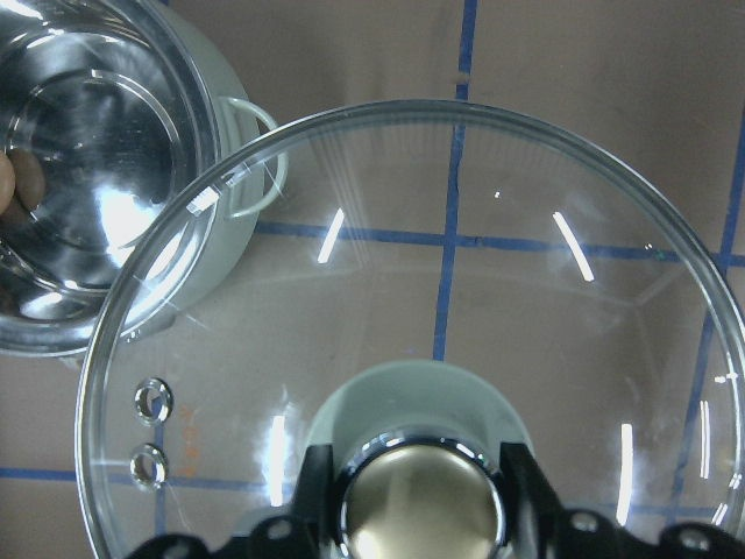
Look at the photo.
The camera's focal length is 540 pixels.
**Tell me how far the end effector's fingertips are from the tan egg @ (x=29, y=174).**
0.385 meters

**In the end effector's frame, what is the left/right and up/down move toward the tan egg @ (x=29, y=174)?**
left 0.269 meters, up 0.109 meters

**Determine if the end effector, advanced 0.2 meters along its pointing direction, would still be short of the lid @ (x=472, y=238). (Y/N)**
Y

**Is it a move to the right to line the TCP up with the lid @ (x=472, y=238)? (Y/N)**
Y

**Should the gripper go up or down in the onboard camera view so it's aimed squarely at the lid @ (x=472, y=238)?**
up

